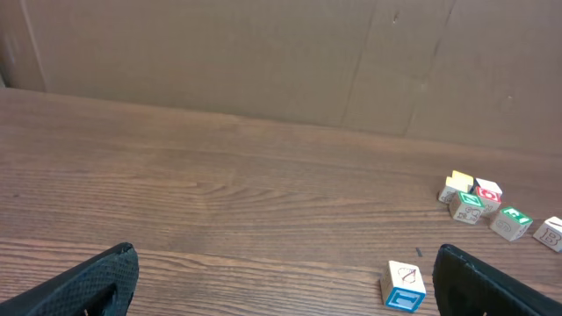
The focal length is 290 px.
Input: Going 0.08 m along the direction the fingers point: short of the white block located at <402, 288> still?
Output: yep
Input: Which way is the white block located at <402, 288> from the fingertips, left or right, and how far?
Output: 0.110 m right
Input: What's the forward offset of the pale block located at <510, 224> from the fingertips along the tool axis?
Output: 0.229 m
Input: Is the pale block located at <510, 224> left or right of the robot hand?
Output: right
